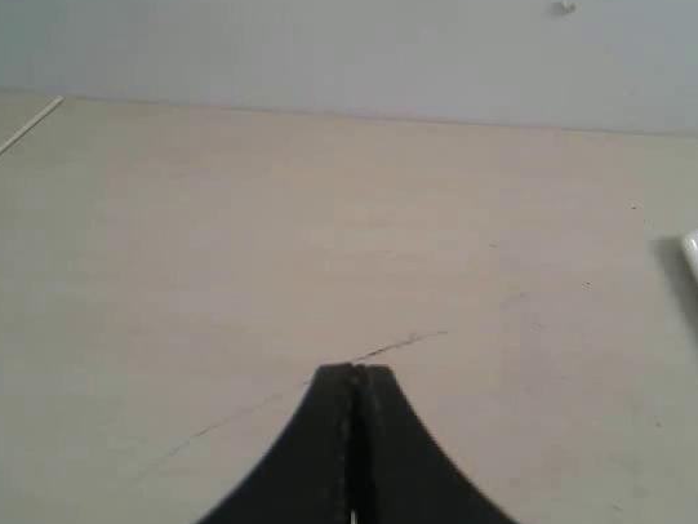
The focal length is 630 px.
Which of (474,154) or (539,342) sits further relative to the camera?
(474,154)

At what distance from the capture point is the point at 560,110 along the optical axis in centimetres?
66.2

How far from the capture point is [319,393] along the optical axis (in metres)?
0.10

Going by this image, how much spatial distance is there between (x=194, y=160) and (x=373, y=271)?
0.23m

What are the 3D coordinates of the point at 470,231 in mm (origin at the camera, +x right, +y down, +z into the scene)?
(97, -24, 509)

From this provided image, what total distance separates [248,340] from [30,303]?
0.15 m

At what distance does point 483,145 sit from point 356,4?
185 mm

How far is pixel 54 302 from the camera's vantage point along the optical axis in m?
0.42

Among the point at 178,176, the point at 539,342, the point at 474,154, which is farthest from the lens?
the point at 474,154

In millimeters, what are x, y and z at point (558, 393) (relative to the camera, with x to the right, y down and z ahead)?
(121, 76, 372)

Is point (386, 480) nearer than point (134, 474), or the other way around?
point (386, 480)

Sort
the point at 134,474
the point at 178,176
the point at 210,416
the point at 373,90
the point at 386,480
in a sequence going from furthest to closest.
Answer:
the point at 373,90, the point at 178,176, the point at 210,416, the point at 134,474, the point at 386,480

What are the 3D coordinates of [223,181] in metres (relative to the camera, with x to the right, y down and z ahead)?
(-0.111, -0.072, 0.562)

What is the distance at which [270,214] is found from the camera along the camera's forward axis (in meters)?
0.52

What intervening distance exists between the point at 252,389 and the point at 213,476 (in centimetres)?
5.8

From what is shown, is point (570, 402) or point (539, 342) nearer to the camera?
point (570, 402)

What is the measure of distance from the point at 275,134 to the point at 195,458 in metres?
0.39

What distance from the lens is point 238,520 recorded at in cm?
7.0

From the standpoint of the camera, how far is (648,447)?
0.34 metres

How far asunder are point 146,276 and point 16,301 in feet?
0.27

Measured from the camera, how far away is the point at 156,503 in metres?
0.31

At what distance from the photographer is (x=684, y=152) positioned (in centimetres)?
63.7

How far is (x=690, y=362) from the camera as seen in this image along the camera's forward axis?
396 millimetres
